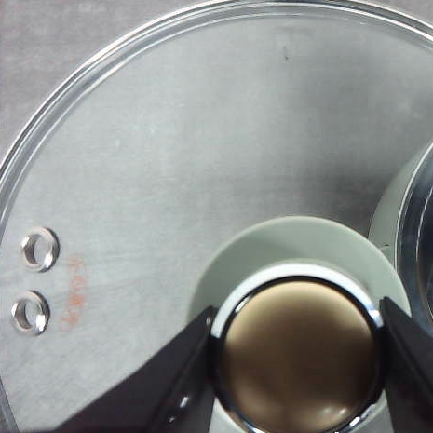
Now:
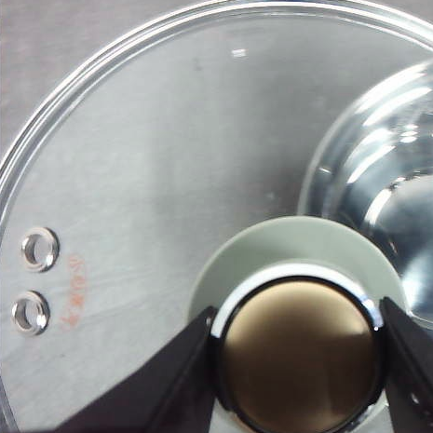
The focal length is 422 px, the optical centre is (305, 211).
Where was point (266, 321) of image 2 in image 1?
moved
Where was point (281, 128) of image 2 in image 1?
[364, 127]
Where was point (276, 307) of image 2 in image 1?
moved
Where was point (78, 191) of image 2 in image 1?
[159, 164]
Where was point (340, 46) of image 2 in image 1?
out of view
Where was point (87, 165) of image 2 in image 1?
[170, 139]
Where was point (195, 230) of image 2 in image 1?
[266, 217]
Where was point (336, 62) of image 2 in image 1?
[428, 66]
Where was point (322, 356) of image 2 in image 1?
on the gripper
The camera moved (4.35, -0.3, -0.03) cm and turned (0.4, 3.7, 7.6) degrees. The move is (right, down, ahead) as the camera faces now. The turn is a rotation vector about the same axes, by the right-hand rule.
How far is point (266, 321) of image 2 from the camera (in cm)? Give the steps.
In image 1: it moved, so can't triangulate
Estimated depth ≈ 8.5 cm
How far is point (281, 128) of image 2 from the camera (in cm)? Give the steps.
In image 1: (364, 127)
Lens distortion: small
Without the rotation = (364, 127) rotated by (-0.4, -3.7, -7.6) degrees = (325, 125)
Disparity in x = 325 - 281 = 44 px
Pixels from centre = 325 - 305 = 20 px
Depth = (focal length · move right - pixels from centre · move ahead) / disparity = (422 · 4.35 - 20 · (-0.03)) / 44 = (1835.7 - (-0.6)) / 44 = 1836.3 / 44 = 41.7 cm
